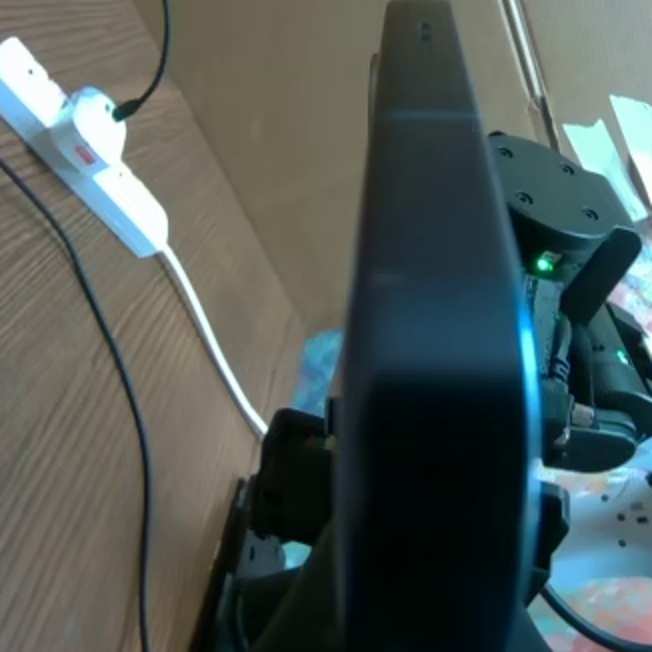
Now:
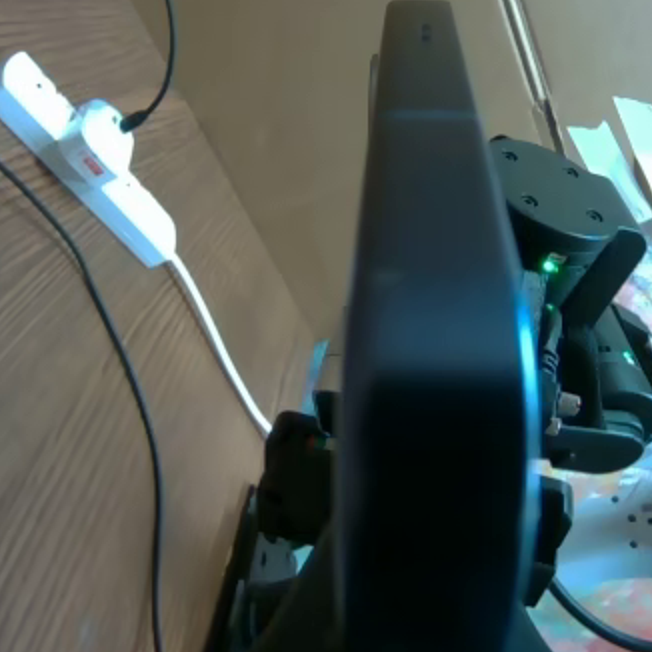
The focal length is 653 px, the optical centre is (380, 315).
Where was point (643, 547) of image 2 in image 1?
[631, 545]
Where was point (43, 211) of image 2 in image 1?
[33, 199]
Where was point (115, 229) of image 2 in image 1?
[106, 218]
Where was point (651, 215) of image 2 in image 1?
[644, 213]
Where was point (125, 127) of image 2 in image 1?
[117, 115]
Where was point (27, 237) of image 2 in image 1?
[16, 225]
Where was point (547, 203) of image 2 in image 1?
[542, 200]
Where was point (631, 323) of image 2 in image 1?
[625, 322]
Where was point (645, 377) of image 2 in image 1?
[638, 376]
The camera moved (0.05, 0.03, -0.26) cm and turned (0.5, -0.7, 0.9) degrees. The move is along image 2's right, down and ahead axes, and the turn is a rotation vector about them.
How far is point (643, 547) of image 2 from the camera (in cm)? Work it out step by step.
In image 1: (631, 545)
Lens distortion: small
Corrected for the turn = (631, 545) rotated by (-0.5, 0.7, -0.9) degrees = (645, 548)
Disparity in x = 645 - 643 = 2 px, too small to triangulate
Estimated depth: about 44.9 cm
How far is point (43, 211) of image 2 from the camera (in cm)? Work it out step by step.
In image 1: (33, 199)
Lens distortion: small
Corrected for the turn = (33, 199) rotated by (-0.5, 0.7, -0.9) degrees = (42, 211)
Disparity in x = 42 - 43 = -1 px, too small to triangulate
Estimated depth: about 48.9 cm
